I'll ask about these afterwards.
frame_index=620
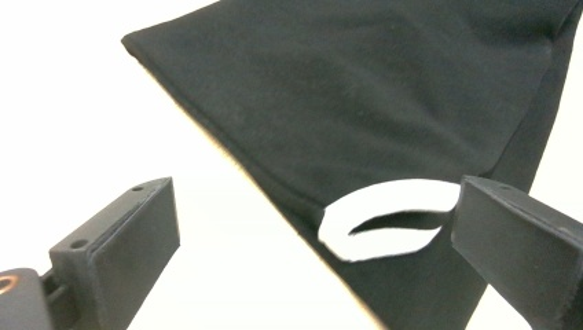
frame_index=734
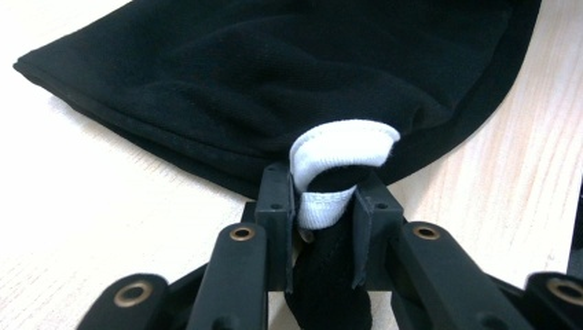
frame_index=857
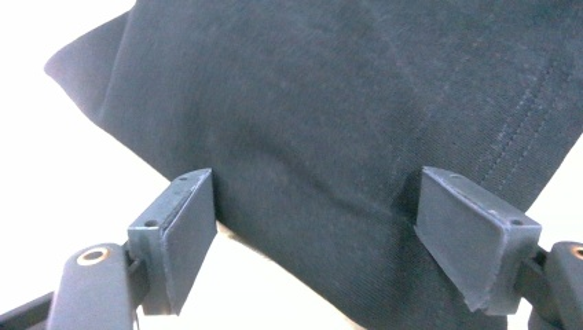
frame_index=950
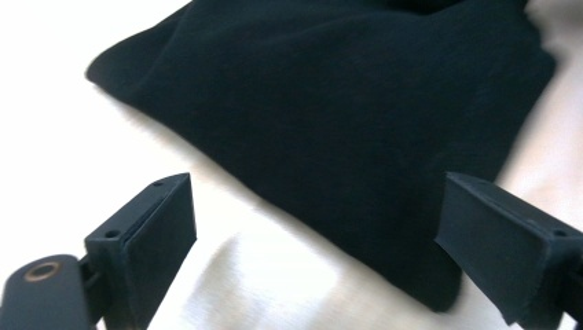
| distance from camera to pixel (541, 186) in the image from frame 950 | 11.1 cm |
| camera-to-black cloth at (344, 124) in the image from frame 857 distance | 11.3 cm |
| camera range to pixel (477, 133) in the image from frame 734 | 13.3 cm |
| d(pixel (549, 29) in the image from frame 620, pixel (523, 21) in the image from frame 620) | 2.4 cm |
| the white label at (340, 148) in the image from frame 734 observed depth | 8.8 cm |
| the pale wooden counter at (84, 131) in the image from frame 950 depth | 15.8 cm |
